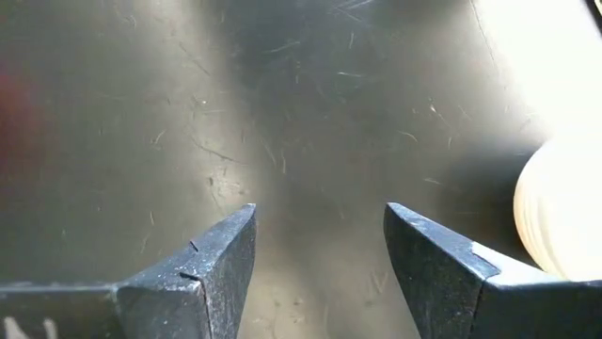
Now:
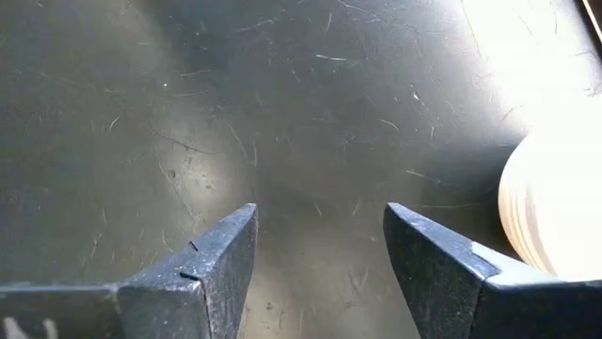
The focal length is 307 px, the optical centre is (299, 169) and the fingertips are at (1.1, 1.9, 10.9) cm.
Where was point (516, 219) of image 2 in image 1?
[529, 225]
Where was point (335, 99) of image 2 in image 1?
[357, 112]
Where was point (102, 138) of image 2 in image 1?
[150, 149]
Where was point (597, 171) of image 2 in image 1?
out of view
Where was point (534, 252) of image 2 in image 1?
[546, 256]
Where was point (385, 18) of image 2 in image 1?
[404, 36]
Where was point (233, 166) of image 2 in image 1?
[263, 174]
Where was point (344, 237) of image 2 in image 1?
[364, 240]
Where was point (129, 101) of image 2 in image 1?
[173, 116]
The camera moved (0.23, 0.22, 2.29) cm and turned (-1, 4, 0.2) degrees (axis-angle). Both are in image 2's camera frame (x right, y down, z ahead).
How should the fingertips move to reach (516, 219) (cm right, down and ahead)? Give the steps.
In image 1: (529, 225)
Lens distortion: small
With the camera's turn undone = (529, 225) rotated by (1, -4, -0.2) degrees = (497, 216)
Parallax in x = 497 - 516 = -19 px
Pixels from centre = 497 - 299 = 198 px
Depth = (focal length · move right - pixels from centre · move ahead) / parallax = (307 · 0.23 - 198 · 2.29) / (-19) = (70.61 - 453.42) / (-19) = -382.81 / (-19) = 20.1 cm
Right of the camera ≈ 14.4 cm
Down from the camera ≈ 3.3 cm
Offset = (right, down, depth) - fingertips = (14.4, 3.3, 20.1) - (1.1, 1.9, 10.9) = (13.3, 1.4, 9.2) cm
If I closed now, would that point be between the fingertips? no
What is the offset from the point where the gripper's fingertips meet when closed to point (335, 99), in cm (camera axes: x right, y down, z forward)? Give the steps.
In image 1: (357, 112)
Lens distortion: small
With the camera's turn undone = (357, 112) rotated by (1, -4, -0.2) degrees = (335, 107)
Parallax in y = 107 - 99 = 8 px, too small to triangulate
Estimated depth ≈ 24.9 cm
Right of the camera = (x - centre x) · depth / focal length = (335 - 299) · 24.9 / 307 = 2.9 cm
Down from the camera = (y - centre y) · depth / focal length = (99 - 169) · 24.9 / 307 = -5.7 cm
Offset = (right, down, depth) - fingertips = (2.9, -5.7, 24.9) - (1.1, 1.9, 10.9) = (1.8, -7.6, 14.0) cm
If I closed now, would that point be between the fingertips? no
